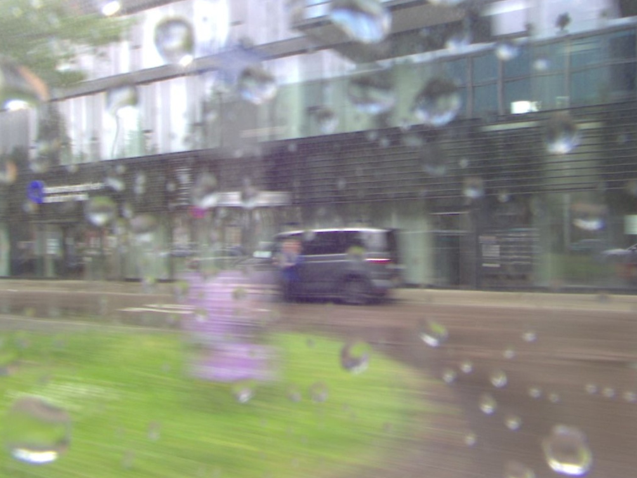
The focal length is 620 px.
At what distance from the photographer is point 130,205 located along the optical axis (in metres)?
26.6

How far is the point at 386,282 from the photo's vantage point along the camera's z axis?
15.4 metres

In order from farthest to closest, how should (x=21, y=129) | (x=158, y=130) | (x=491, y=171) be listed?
(x=21, y=129), (x=158, y=130), (x=491, y=171)

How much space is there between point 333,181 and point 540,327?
38.2 feet

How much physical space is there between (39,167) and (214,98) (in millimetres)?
26267

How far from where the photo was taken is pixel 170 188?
965 inches

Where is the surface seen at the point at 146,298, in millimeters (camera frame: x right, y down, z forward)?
(-5166, 1714, 18611)

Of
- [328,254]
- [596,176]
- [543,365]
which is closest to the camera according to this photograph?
[543,365]

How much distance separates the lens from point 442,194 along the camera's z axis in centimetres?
2055

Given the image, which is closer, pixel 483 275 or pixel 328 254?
pixel 328 254

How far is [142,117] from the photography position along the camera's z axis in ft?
85.8

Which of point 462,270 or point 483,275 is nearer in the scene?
point 483,275

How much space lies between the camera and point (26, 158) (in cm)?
2951

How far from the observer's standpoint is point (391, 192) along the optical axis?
19.9 metres

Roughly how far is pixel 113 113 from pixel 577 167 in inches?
752

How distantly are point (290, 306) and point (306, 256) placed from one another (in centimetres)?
131

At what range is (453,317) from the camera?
1306cm

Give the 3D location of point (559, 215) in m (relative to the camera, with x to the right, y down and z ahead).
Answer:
(7.68, -0.72, 19.93)

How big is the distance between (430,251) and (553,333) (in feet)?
30.5

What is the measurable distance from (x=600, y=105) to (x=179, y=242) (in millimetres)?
15857

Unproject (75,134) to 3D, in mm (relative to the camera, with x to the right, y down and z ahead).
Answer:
(-10999, -4520, 28112)

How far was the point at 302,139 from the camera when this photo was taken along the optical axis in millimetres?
21986

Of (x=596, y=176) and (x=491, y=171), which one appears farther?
(x=491, y=171)
